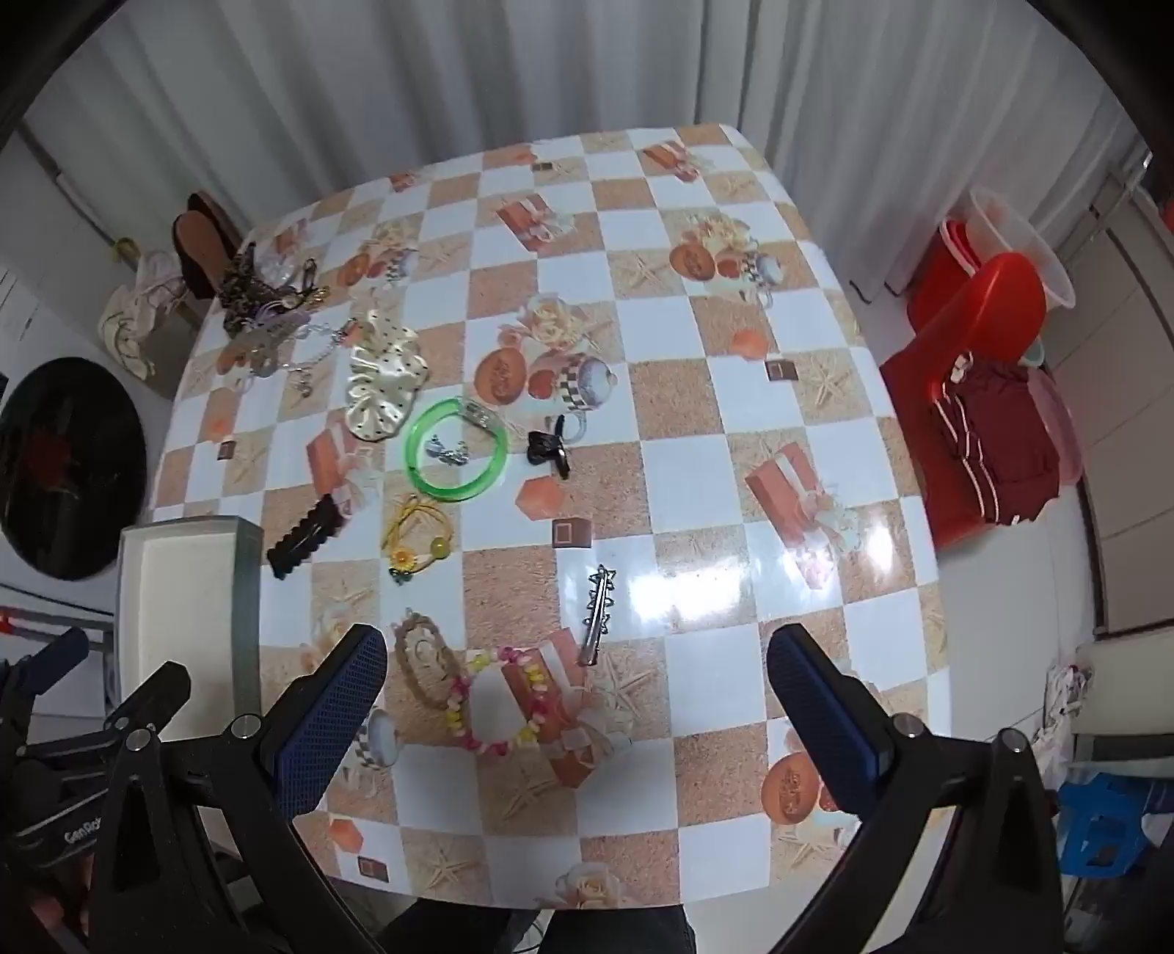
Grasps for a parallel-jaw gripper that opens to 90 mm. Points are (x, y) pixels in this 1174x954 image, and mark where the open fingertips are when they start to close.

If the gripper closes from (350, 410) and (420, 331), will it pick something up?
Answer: No

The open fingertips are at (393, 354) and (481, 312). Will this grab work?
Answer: No

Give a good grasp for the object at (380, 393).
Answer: [[343, 371], [433, 372]]

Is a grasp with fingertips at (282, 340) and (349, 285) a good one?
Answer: No

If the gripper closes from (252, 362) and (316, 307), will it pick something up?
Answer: Yes

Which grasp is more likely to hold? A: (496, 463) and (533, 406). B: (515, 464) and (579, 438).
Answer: B

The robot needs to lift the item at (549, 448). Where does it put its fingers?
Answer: [[541, 478], [561, 428]]

